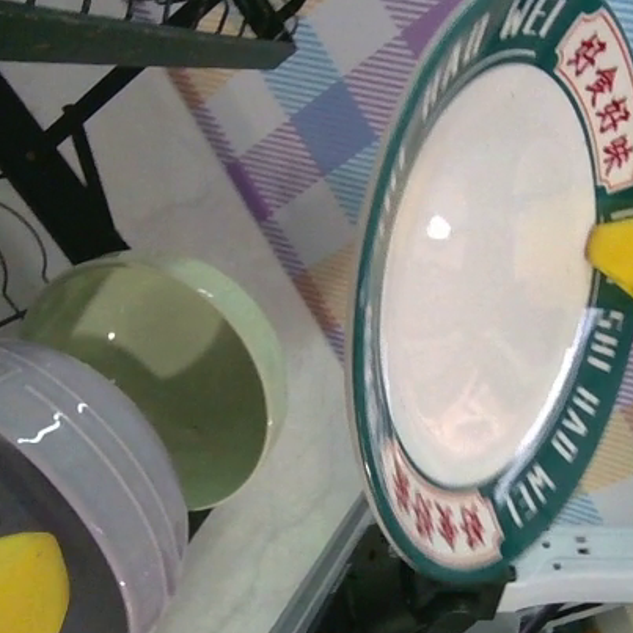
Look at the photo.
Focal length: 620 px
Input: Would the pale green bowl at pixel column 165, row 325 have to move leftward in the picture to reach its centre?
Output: no
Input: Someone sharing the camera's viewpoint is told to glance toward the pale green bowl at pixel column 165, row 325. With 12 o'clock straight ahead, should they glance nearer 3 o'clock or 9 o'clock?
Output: 9 o'clock
